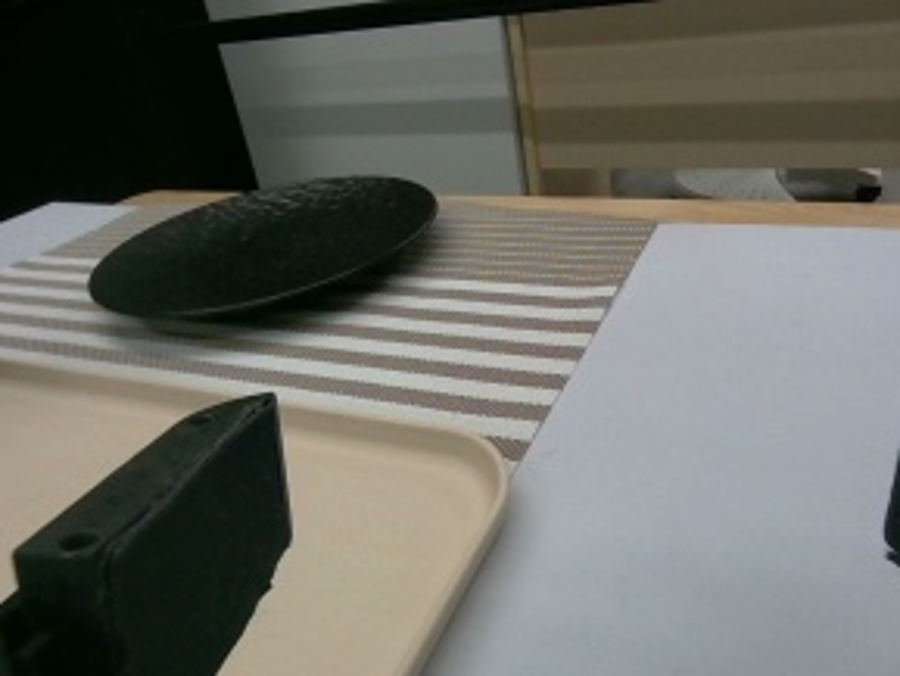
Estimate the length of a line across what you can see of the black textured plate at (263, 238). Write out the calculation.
Physical span ~ 20.2 cm
Edges: (88, 291), (436, 204)
Span in pixels = sqrt((436 - 88)**2 + (291 - 204)**2) = 359 px
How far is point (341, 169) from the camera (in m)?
1.673
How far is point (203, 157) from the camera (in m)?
1.416
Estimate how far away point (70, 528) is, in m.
0.061
